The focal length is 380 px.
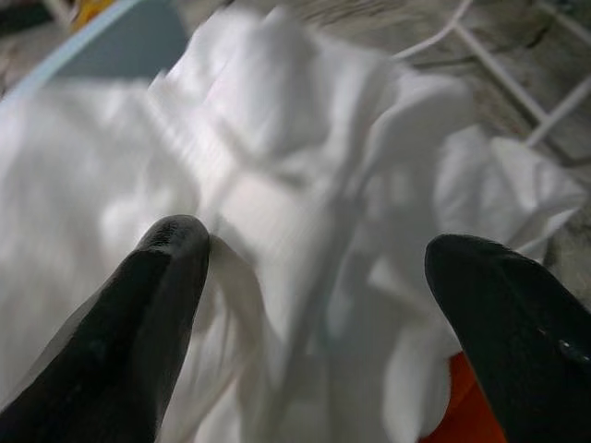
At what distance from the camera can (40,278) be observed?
0.099 m

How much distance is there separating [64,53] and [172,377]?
32.0 cm

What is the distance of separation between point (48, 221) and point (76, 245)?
1.0 centimetres

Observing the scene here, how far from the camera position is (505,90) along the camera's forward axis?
93.9 centimetres

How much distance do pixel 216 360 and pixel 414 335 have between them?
7.9 centimetres

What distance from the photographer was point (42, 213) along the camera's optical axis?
10.6 cm

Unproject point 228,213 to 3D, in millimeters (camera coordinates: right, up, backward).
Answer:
(-22, 2, -116)

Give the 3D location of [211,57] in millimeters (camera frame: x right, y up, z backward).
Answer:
(-34, 63, -146)

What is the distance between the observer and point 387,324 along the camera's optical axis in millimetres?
142

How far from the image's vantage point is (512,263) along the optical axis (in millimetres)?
74

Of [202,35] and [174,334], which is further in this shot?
[202,35]

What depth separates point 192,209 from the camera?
0.118 metres

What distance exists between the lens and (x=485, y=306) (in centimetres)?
7.7

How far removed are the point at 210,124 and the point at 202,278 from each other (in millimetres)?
60

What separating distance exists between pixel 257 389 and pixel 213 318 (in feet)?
0.080

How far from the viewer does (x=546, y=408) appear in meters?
0.062

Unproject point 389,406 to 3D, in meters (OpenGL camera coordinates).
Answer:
(0.033, -0.069, -0.140)

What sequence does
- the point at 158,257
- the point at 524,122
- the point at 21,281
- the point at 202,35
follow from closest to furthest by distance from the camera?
the point at 158,257 < the point at 21,281 < the point at 202,35 < the point at 524,122

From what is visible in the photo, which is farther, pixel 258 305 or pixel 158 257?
pixel 258 305

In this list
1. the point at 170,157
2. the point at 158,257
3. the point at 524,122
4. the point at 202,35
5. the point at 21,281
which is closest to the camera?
the point at 158,257

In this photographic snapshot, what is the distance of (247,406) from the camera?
0.109 metres

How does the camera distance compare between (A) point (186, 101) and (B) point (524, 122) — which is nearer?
(A) point (186, 101)

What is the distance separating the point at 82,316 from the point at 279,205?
63mm
